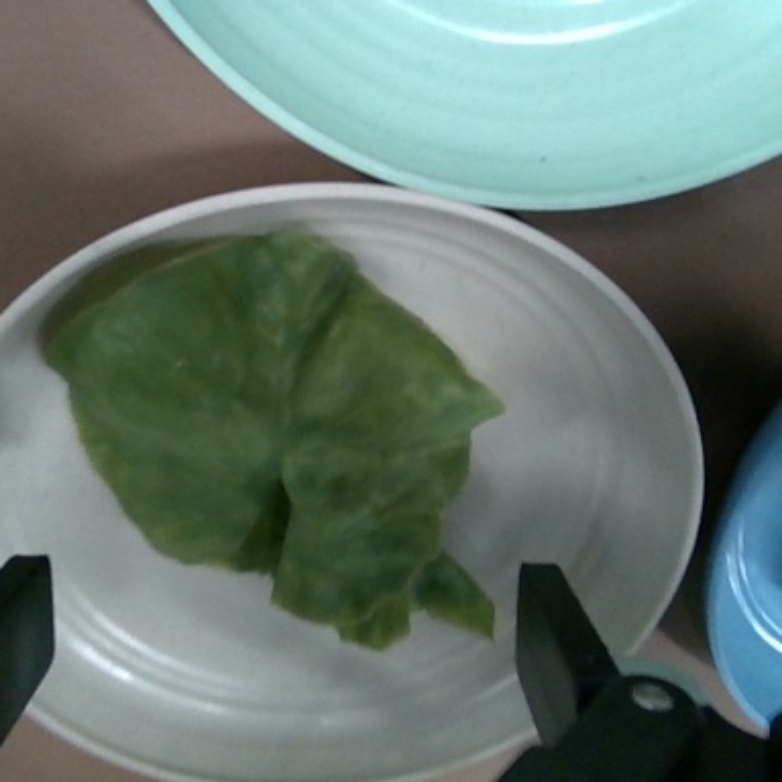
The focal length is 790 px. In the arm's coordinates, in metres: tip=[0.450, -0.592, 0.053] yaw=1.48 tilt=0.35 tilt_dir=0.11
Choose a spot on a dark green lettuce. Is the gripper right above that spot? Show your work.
Dark green lettuce: pixel (267, 426)
Spot straight below the gripper: (283, 499)
Offset right in the image: about -0.003 m
Offset up in the image: about 0.020 m
Image right, in the arm's axes = (cos(yaw), sin(yaw)) = (cos(1.48), sin(1.48)) = (0.091, 0.996)
Image up, in the arm's axes = (-sin(yaw), cos(yaw)) = (-0.996, 0.091)
Move = offset right * image right + offset up * image up = -0.003 * (0.091, 0.996) + 0.020 * (-0.996, 0.091) = (-0.020, -0.001) m
Target = tip + move = (0.450, -0.592) + (-0.020, -0.001) = (0.430, -0.593) m
Distance to move = sqrt((-0.020)^2 + (-0.001)^2) = 0.02002 m
Lined up (within 0.02 m)? 0.02002 >= 0.02, so no
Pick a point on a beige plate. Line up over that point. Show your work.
Beige plate: pixel (597, 414)
Spot straight below the gripper: (283, 499)
Offset right in the image: about 0.083 m
Offset up in the image: about 0.010 m
Image right, in the arm's axes = (cos(yaw), sin(yaw)) = (cos(1.48), sin(1.48)) = (0.091, 0.996)
Image up, in the arm's axes = (-sin(yaw), cos(yaw)) = (-0.996, 0.091)
Move = offset right * image right + offset up * image up = 0.083 * (0.091, 0.996) + 0.010 * (-0.996, 0.091) = (-0.002, 0.084) m
Target = tip + move = (0.450, -0.592) + (-0.002, 0.084) = (0.448, -0.508) m
Distance to move = sqrt((-0.002)^2 + 0.084^2) = 0.084 m
Lined up before the move (within 0.02 m)? 0.084 >= 0.02, so no
